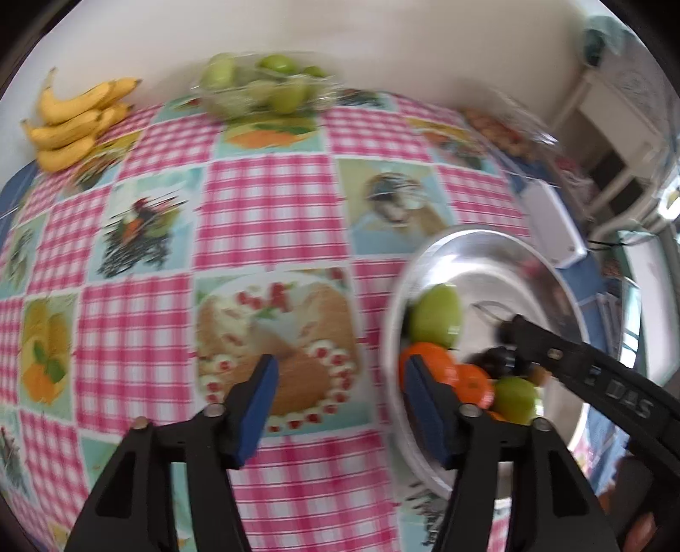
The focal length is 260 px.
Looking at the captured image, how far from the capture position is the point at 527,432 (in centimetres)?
6.0

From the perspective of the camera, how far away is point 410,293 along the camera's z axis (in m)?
0.174

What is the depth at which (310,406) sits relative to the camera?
154 mm

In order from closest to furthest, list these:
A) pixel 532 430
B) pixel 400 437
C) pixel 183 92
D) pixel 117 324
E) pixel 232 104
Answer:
pixel 532 430 → pixel 400 437 → pixel 117 324 → pixel 232 104 → pixel 183 92

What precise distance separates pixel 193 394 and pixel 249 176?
19.3 centimetres

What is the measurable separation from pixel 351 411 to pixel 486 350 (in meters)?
0.114

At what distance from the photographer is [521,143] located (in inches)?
14.45

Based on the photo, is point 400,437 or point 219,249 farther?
point 219,249

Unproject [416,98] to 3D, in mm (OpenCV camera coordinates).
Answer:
(135, -320, 376)

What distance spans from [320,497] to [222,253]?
192mm

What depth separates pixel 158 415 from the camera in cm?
13.0

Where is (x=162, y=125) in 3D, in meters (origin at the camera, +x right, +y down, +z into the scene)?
(-0.244, -0.213, 0.258)

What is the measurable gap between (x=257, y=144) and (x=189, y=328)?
0.200 m

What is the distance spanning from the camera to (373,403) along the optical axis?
0.529 ft

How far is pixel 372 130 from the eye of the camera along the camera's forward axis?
0.966 ft

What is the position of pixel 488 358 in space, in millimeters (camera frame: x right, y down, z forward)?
(112, 61, 169)

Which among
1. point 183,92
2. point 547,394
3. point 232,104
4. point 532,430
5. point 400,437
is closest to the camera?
point 532,430

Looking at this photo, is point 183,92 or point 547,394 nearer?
point 547,394

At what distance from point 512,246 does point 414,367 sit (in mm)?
186

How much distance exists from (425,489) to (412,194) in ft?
0.866

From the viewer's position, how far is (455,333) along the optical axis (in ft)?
0.525

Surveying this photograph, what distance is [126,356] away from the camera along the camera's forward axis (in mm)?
141

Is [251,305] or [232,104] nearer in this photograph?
[251,305]
